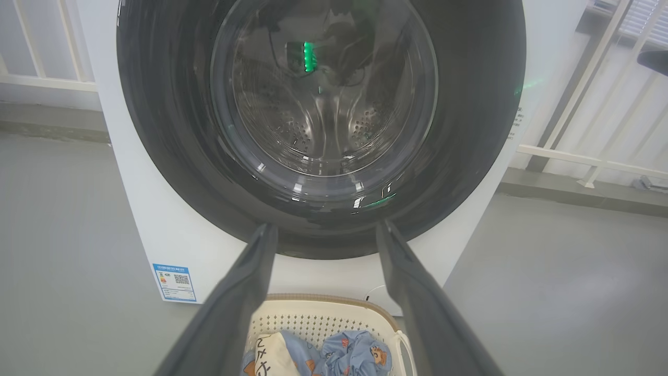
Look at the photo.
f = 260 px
1. The door @ [156, 130] vs the basket @ [313, 313]: is the first one farther from the camera?
No
2. Point [536, 26] vs point [555, 331]: is the first one farther from the camera?
No
3. Point [359, 281] vs point [444, 155]: is the first one farther from the camera?
Yes
